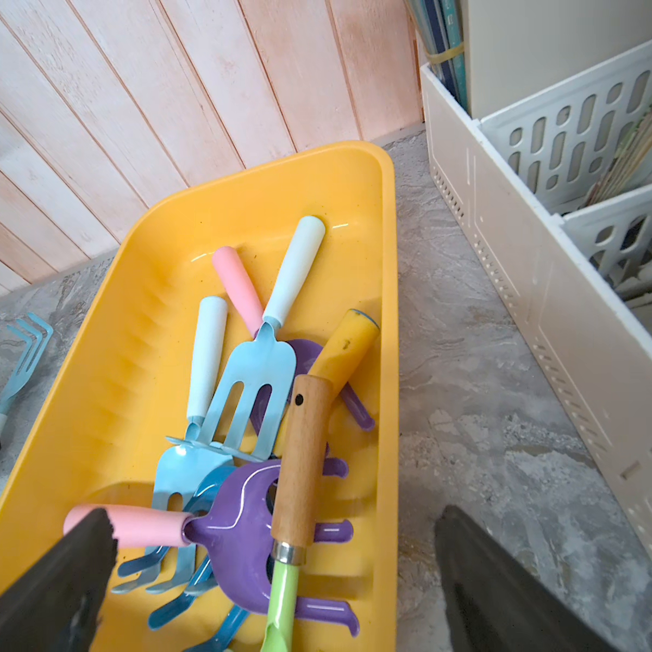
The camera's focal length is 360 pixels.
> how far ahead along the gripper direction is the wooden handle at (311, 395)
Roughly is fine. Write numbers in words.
ten centimetres
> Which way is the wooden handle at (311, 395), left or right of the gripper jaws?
right
